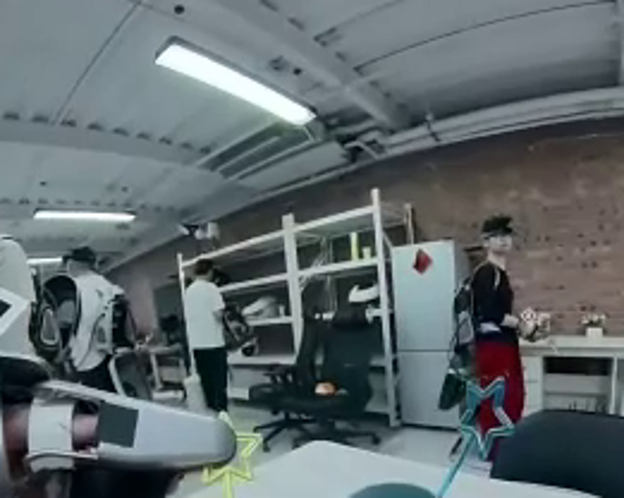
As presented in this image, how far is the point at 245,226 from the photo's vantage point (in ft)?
16.320

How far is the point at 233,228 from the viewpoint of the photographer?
5.129 metres

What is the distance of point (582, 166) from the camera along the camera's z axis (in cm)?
252.2

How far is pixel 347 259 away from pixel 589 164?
2332 millimetres

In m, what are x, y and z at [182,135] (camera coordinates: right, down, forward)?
(-1.239, -1.133, 3.649)

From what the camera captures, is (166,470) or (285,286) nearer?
(166,470)

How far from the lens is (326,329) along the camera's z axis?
2.922 metres

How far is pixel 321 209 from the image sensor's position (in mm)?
4154

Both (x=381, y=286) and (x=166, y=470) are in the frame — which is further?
(x=381, y=286)

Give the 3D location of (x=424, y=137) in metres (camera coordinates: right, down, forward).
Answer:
(0.920, -0.980, 3.119)

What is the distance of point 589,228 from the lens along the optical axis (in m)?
2.433

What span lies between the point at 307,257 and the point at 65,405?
12.776 ft

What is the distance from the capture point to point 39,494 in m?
0.128

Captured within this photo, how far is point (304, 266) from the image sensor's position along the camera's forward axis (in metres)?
4.048

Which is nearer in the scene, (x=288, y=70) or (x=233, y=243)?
(x=288, y=70)

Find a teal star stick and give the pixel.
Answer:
[453, 472]

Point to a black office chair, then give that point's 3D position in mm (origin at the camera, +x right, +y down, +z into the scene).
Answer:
(586,456), at (597, 406, 552)

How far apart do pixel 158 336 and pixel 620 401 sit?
20.079 ft

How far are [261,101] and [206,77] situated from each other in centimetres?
41.8
